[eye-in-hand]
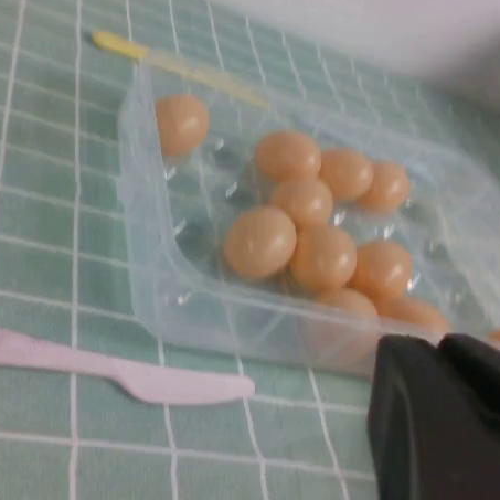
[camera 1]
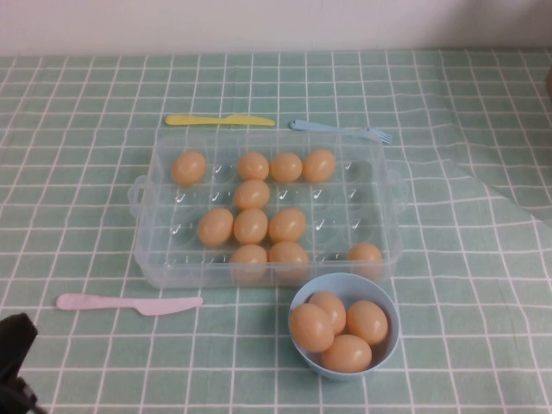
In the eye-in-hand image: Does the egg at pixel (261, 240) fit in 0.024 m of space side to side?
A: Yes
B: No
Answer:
B
